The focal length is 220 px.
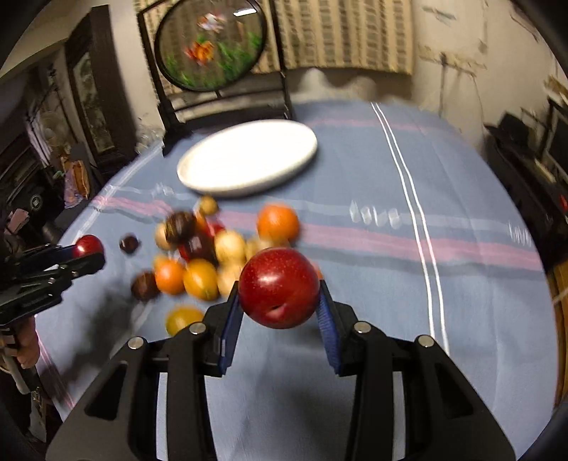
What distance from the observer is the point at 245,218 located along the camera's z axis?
0.940 ft

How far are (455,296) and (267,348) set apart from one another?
0.188 metres

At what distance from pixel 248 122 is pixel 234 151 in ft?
0.459

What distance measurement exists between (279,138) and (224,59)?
0.825 ft

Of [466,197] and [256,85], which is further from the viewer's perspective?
[256,85]

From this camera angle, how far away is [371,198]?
270 mm

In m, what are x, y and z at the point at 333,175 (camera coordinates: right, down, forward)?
(0.078, -0.084, 0.316)

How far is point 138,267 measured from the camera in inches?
9.98

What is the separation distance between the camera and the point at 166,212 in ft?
1.035

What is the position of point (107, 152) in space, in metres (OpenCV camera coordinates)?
(-1.394, -0.637, 1.253)

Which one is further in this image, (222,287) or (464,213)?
(464,213)

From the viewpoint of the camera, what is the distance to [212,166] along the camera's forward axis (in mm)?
393

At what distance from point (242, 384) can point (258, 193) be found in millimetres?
251

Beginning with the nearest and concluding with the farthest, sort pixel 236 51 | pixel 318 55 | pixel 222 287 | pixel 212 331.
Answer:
pixel 212 331
pixel 222 287
pixel 236 51
pixel 318 55

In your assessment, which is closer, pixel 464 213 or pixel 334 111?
pixel 464 213

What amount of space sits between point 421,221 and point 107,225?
52.4cm

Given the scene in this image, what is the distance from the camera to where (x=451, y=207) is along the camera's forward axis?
0.750 feet

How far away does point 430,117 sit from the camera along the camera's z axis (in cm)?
43.2

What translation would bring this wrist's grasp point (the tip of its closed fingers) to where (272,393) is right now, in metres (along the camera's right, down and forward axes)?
(-0.008, 0.092, 0.009)

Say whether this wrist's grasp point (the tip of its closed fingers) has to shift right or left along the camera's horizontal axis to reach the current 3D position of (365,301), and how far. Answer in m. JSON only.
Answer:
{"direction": "right", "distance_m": 0.076}

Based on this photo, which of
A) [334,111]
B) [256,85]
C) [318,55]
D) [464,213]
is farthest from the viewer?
[256,85]

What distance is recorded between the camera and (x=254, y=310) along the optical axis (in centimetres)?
9.6

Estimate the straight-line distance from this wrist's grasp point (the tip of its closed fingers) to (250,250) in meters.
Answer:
0.082

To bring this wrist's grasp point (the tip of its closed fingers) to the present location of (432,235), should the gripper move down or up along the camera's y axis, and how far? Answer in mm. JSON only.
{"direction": "up", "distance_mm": 32}

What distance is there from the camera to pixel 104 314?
200mm

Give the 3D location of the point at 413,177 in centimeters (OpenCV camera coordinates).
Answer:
(20.1, -8.2, 28.0)

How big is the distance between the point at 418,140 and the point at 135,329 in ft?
1.819
